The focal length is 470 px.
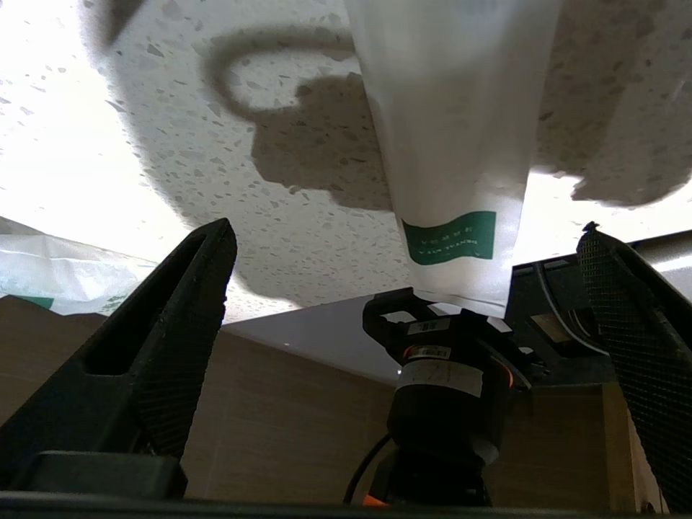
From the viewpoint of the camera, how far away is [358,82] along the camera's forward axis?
0.106m

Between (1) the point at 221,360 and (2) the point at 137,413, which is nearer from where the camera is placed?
(2) the point at 137,413

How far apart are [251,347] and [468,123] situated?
1.509 m

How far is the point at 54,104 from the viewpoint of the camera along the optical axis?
5.12 inches

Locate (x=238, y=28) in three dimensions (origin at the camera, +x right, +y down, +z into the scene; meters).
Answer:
(-0.022, -0.047, 0.097)

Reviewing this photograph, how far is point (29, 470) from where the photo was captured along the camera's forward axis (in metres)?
0.067

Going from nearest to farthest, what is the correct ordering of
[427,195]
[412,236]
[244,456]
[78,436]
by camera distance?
1. [78,436]
2. [427,195]
3. [412,236]
4. [244,456]

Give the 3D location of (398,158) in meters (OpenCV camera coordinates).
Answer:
(0.013, -0.024, 0.109)

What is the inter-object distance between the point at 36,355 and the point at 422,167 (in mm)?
1349

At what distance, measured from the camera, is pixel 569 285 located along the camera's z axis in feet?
0.894

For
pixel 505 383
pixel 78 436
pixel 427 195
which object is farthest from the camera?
pixel 505 383

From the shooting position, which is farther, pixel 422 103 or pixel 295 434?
pixel 295 434

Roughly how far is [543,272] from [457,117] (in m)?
0.205

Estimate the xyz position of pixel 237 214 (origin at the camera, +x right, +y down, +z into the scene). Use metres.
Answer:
(-0.039, -0.016, 0.173)

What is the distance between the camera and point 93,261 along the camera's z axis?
0.225 meters

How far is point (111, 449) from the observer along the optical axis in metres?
0.072

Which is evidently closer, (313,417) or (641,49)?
(641,49)

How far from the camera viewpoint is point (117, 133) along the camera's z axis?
0.138 meters

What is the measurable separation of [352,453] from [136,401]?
5.674ft

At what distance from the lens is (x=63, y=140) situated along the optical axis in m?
0.147

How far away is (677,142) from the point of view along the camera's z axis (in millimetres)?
105

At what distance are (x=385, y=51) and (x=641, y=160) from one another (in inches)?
2.93

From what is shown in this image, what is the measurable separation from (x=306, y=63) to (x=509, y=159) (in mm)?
51
